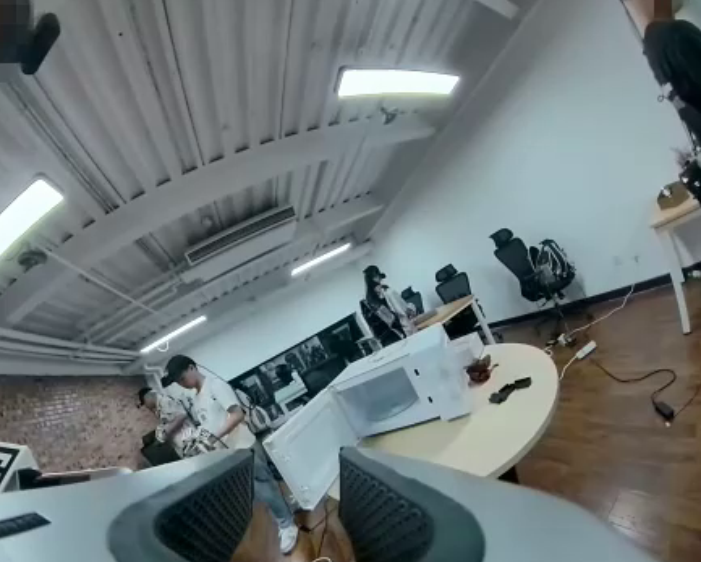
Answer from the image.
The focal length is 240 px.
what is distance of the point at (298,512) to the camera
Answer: 1.41 metres, roughly.
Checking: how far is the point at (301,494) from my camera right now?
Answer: About 0.51 metres from the camera.
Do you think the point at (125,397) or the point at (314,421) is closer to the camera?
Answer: The nearer one is the point at (314,421).
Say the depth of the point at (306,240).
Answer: Estimated at 4.06 metres.
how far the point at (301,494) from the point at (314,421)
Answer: ~0.24 metres
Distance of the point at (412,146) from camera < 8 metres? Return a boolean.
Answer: True
